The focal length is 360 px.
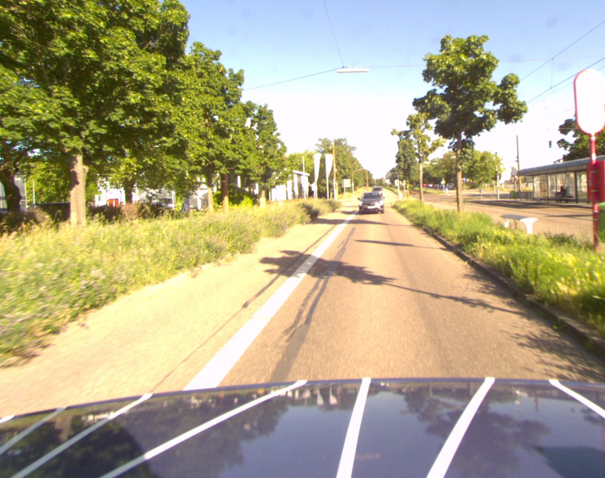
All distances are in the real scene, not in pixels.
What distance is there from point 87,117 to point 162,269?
1067 centimetres

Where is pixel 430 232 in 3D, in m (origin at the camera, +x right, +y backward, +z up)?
(4.77, -12.89, 0.21)

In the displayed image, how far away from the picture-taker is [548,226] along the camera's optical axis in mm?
11635

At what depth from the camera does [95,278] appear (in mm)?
5793

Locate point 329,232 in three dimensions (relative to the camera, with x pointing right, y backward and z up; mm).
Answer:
(1260, -15375, 282)

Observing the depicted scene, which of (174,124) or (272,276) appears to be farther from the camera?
(174,124)

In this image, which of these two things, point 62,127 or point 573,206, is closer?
point 62,127

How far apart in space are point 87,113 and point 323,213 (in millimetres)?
14218

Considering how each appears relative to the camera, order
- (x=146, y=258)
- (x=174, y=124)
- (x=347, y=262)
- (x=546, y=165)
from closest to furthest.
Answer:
(x=146, y=258)
(x=347, y=262)
(x=174, y=124)
(x=546, y=165)

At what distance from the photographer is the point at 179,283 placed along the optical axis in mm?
7417

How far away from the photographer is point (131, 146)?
16.9m

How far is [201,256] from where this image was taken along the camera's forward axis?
8621 mm

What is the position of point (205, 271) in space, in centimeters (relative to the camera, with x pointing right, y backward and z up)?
(-191, -828, -64)

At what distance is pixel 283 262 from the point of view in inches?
363

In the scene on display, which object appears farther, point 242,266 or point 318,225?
point 318,225

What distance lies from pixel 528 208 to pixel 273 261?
21311 millimetres

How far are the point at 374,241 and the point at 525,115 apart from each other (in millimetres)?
6759

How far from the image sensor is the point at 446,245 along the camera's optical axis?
32.5ft

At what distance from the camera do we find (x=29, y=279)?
529cm

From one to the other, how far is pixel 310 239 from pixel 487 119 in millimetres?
7495

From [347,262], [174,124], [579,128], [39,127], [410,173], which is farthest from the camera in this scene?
[410,173]

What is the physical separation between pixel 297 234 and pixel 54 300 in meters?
10.4

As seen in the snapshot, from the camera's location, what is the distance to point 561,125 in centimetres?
4206
